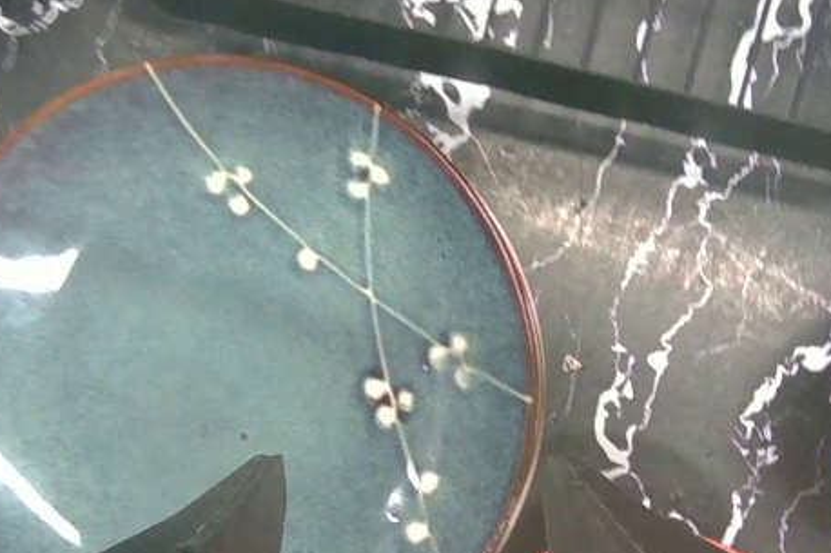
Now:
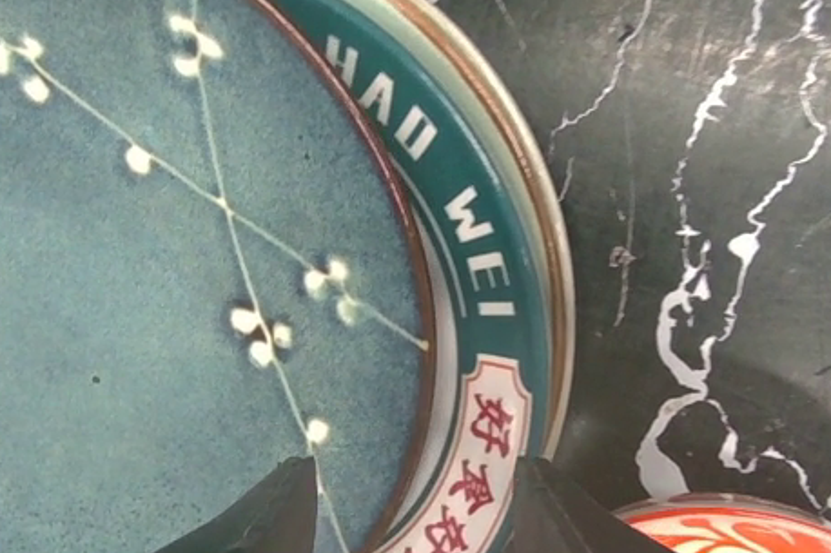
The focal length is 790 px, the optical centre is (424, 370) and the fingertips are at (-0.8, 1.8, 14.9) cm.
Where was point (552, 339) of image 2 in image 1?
[535, 416]
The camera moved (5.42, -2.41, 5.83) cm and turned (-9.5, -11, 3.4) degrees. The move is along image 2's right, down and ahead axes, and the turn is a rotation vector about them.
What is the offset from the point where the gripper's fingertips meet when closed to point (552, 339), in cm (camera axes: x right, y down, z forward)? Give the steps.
Same point in image 1: (535, 416)
Lens distortion: small
With the camera's turn undone = (535, 416) rotated by (9.5, 11, -3.4) degrees = (696, 272)
Disparity in x = 696 − 552 = 144 px
Pixels from centre = 696 − 424 = 272 px
Depth = (focal length × move right − pixels from centre × move ahead) ÷ disparity = (790 × 5.42 − 272 × 5.83) ÷ 144 = (4281.8 − 1585.76) ÷ 144 = 2696.04 ÷ 144 = 18.7 cm
Right of the camera = (x − centre x) × depth ÷ focal length = (552 − 424) × 18.7 ÷ 790 = 3.0 cm
Down from the camera = (y − centre y) × depth ÷ focal length = (339 − 370) × 18.7 ÷ 790 = -0.7 cm
Offset = (right, down, depth) − fingertips = (3.0, -0.7, 18.7) − (-0.8, 1.8, 14.9) = (3.8, -2.5, 3.8) cm
Between the fingers? no
